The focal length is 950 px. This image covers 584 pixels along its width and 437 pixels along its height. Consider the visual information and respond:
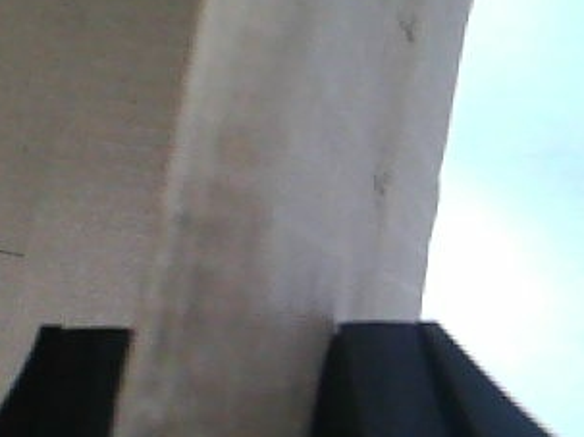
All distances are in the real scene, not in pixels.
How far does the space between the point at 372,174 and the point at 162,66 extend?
0.698 ft

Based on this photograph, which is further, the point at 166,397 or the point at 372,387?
the point at 372,387

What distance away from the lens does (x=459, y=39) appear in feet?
0.93

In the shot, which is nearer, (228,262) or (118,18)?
(228,262)

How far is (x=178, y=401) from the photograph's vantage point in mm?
72

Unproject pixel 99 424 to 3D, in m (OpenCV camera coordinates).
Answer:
(-0.018, 0.019, 0.092)

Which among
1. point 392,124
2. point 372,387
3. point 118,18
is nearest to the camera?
point 372,387

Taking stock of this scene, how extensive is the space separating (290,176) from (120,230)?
254mm

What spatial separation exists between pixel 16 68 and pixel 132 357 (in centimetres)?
30.5

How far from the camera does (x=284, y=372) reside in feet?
0.30

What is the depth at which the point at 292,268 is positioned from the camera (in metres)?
0.09

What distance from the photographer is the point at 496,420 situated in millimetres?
88

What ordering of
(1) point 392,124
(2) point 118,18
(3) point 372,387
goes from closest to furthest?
1. (3) point 372,387
2. (1) point 392,124
3. (2) point 118,18

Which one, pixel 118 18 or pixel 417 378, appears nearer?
pixel 417 378

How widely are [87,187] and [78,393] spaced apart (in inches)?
10.00

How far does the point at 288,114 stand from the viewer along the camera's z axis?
8.5 cm

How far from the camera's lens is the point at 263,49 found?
0.261ft

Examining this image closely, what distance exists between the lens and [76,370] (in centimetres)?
9.9

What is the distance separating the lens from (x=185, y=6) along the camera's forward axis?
342 mm

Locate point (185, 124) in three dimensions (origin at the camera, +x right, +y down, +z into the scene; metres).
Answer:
(-0.008, -0.008, 0.076)

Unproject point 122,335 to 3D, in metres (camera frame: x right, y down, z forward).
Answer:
(-0.018, 0.012, 0.103)

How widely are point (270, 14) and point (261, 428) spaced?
3.6cm
